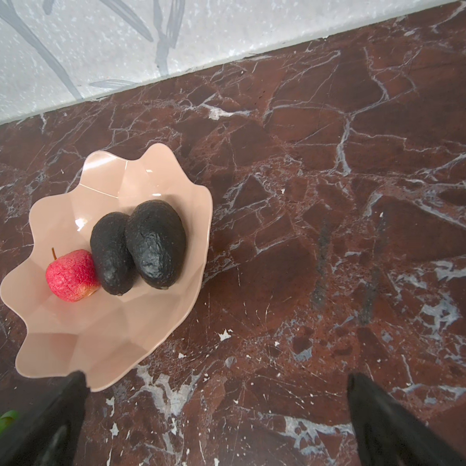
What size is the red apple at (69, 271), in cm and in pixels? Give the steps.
Actual span ~ 4.9 cm
Edges: (65, 254), (78, 300)
Apparent span = sqrt((78 - 65)**2 + (300 - 254)**2) = 48 px
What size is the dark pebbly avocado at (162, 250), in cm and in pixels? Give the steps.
Actual span ~ 8.3 cm
Edges: (140, 204), (176, 280)
Apparent span = sqrt((176 - 140)**2 + (280 - 204)**2) = 84 px
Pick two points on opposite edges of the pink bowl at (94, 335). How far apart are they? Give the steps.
Actual span ~ 23.7 cm
Edges: (23, 341), (194, 184)
Apparent span = sqrt((194 - 23)**2 + (341 - 184)**2) = 232 px
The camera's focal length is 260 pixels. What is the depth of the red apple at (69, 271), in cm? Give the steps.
Depth = focal length * actual span / apparent span = 260 * 4.9 / 48 = 26.5 cm
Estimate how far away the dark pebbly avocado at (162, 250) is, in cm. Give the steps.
Depth = focal length * actual span / apparent span = 260 * 8.3 / 84 = 25.7 cm
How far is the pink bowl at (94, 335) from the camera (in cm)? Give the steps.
Depth = focal length * actual span / apparent span = 260 * 23.7 / 232 = 26.6 cm
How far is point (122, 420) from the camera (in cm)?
26.7
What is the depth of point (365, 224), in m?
0.267
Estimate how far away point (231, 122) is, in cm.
37.7
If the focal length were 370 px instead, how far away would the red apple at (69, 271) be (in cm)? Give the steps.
Depth = focal length * actual span / apparent span = 370 * 4.9 / 48 = 37.8 cm
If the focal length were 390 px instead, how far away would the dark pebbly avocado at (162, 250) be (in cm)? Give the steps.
Depth = focal length * actual span / apparent span = 390 * 8.3 / 84 = 38.5 cm
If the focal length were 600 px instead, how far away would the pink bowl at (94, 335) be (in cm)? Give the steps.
Depth = focal length * actual span / apparent span = 600 * 23.7 / 232 = 61.3 cm
